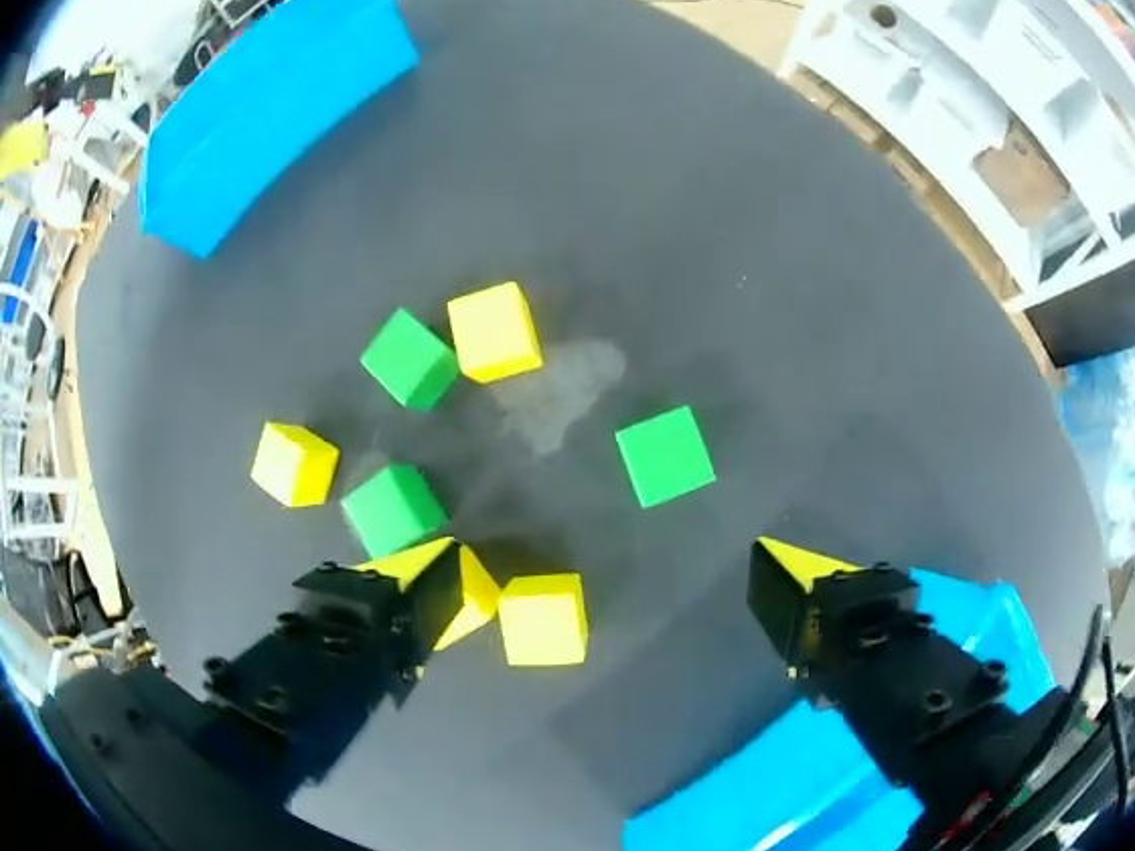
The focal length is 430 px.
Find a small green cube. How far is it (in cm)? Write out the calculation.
Location: (663, 450)
Endpoints: (651, 418), (680, 495)
Apparent size = sqrt((680 - 651)**2 + (495 - 418)**2) = 82 px
Real size ~ 3.0 cm
Depth = focal length * real size / apparent size = 430 * 3.0 / 82 = 15.7 cm
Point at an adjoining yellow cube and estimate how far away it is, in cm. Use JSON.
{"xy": [294, 465], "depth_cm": 14.8}
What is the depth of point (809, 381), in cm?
18.4
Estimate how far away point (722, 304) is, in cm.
18.9
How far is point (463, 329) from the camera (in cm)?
15.7
